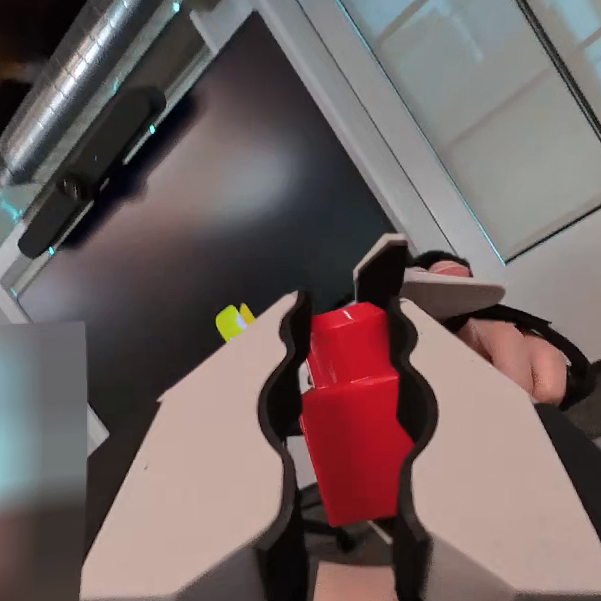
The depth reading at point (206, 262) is 182 cm.
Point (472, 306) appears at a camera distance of 20 cm.
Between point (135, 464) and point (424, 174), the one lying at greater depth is point (424, 174).
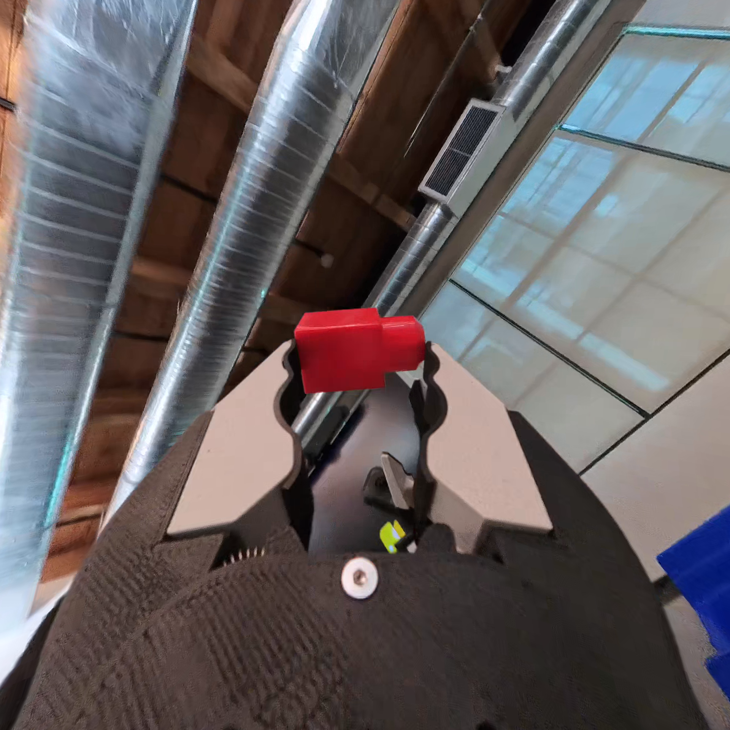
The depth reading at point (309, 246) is 282 cm.
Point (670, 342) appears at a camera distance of 215 cm.
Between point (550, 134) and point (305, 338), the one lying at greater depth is point (550, 134).
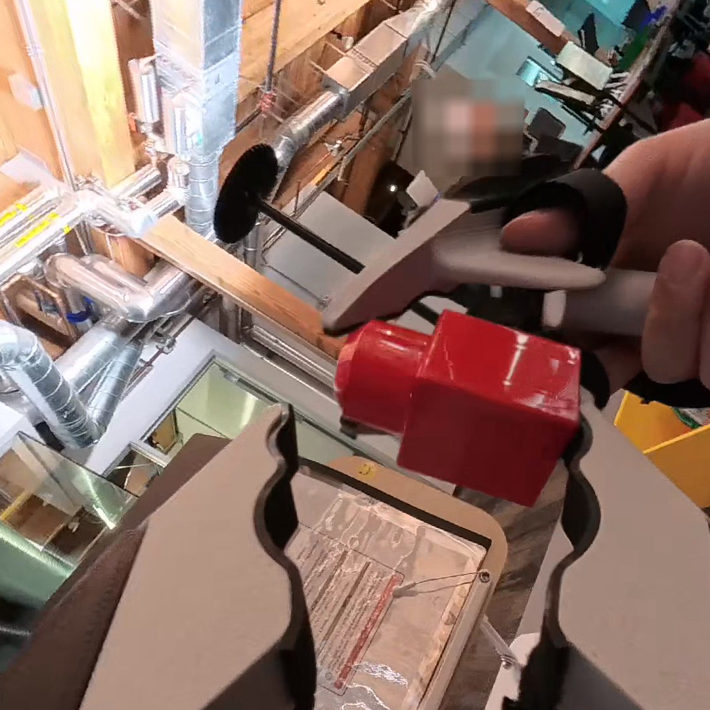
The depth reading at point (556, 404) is 11 cm.
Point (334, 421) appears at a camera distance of 459 cm.
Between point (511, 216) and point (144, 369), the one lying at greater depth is point (144, 369).
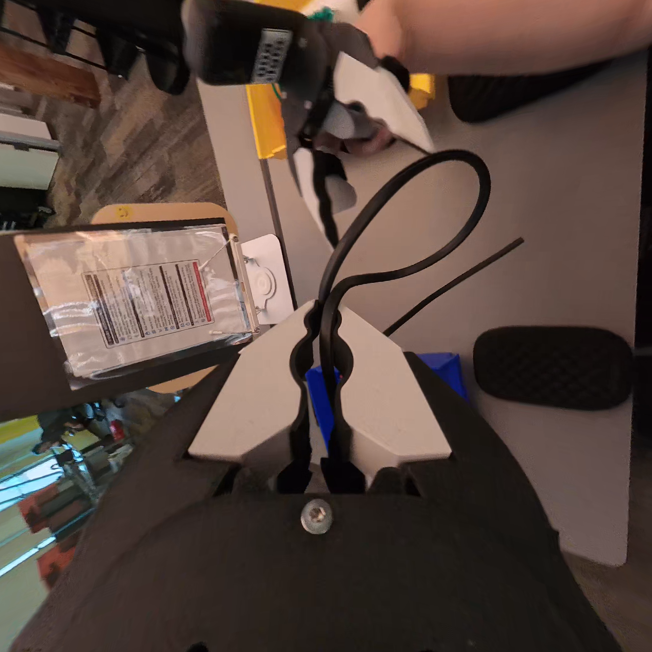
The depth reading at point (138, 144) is 215 cm.
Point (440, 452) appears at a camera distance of 6 cm.
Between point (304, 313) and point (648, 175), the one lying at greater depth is point (648, 175).
